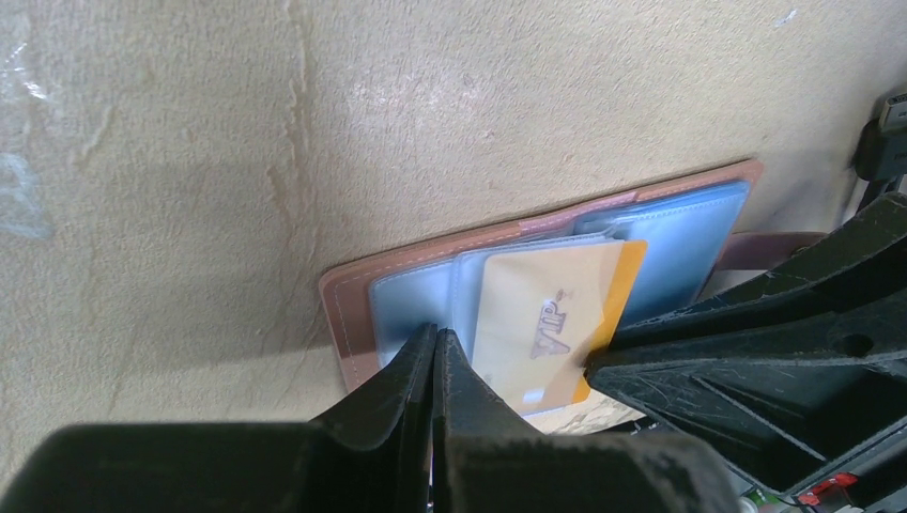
Input: Does the end effector need a leftward or rightward shift to align with the pale gold card at 546,322?
Output: My answer: right.
Input: remaining fingertip advance to the pale gold card at 546,322 in cm? No need to be exact.
Output: About 1 cm, forward only.
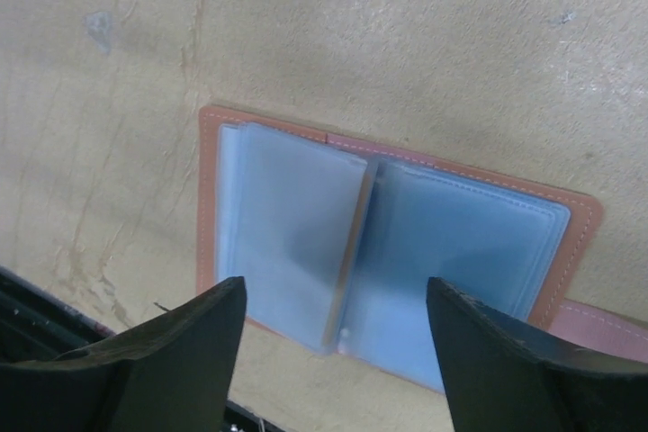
Input: Does the end effector need a leftward or rightward shift to align with the holder at 465,234?
Output: My answer: right.
